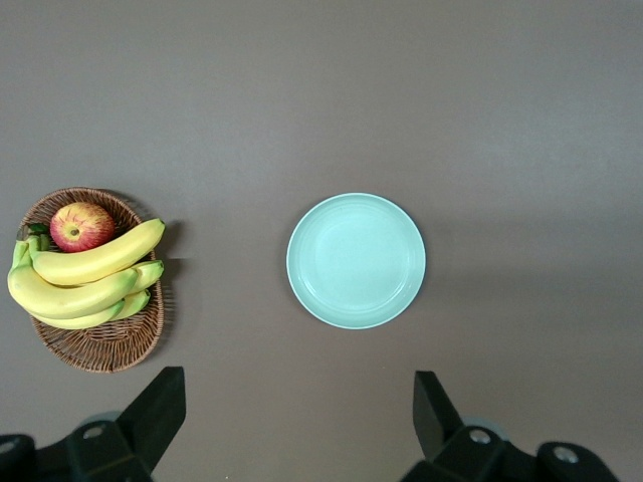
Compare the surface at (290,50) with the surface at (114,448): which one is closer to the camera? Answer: The surface at (114,448) is nearer the lens.
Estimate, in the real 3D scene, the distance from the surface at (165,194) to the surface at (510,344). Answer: It's about 57.2 cm.
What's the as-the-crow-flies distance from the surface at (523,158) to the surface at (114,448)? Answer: Close to 59.9 cm.
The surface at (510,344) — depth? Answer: Approximately 59.7 cm.
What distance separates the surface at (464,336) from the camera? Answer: That's 59.7 cm.
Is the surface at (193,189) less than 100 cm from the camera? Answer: Yes.
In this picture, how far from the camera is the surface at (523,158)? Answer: The depth is 55.7 cm.
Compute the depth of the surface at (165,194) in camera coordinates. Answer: About 57.5 cm.
